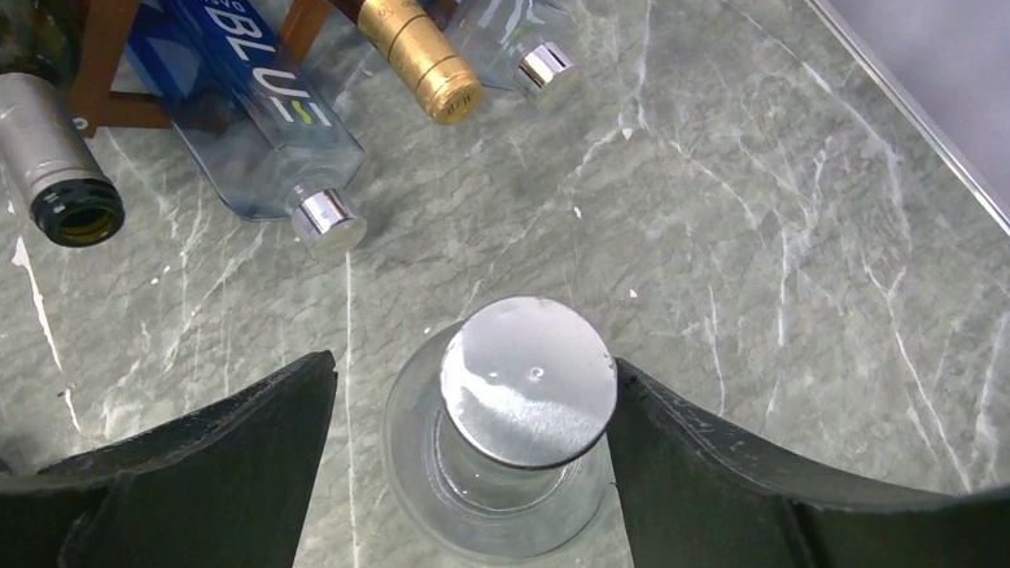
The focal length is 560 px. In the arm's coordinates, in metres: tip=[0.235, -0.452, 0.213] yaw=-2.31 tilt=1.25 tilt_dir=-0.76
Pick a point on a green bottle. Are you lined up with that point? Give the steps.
Green bottle: pixel (46, 156)
Spot straight below the gripper: (467, 367)
Gap right in the picture ≈ -0.157 m
Gap up in the picture ≈ 0.084 m
Picture right, in the arm's axes = (cos(yaw), sin(yaw)) = (cos(-2.31), sin(-2.31)) = (-0.674, -0.739)
Picture up, in the arm's axes = (-sin(yaw), cos(yaw)) = (0.739, -0.674)
Move = gap right × picture right + gap up × picture up = -0.157 × (-0.674, -0.739) + 0.084 × (0.739, -0.674) = (0.168, 0.059) m
Target = tip + move = (0.235, -0.452) + (0.168, 0.059) = (0.403, -0.393) m
Length of the move = √(0.168² + 0.059²) = 0.178 m
Lined up (within 0.02 m)? 0.178 ≥ 0.02, so no
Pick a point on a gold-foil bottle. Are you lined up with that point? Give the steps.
Gold-foil bottle: pixel (415, 46)
Spot straight below the gripper: (467, 367)
Gap right in the picture ≈ -0.027 m
Gap up in the picture ≈ 0.158 m
Picture right, in the arm's axes = (cos(yaw), sin(yaw)) = (cos(-2.31), sin(-2.31)) = (-0.674, -0.739)
Picture up, in the arm's axes = (-sin(yaw), cos(yaw)) = (0.739, -0.674)
Move = gap right × picture right + gap up × picture up = -0.027 × (-0.674, -0.739) + 0.158 × (0.739, -0.674) = (0.135, -0.087) m
Target = tip + move = (0.235, -0.452) + (0.135, -0.087) = (0.370, -0.539) m
Length of the move = √(0.135² + (-0.087)²) = 0.161 m
Lined up (within 0.02 m)? 0.161 ≥ 0.02, so no
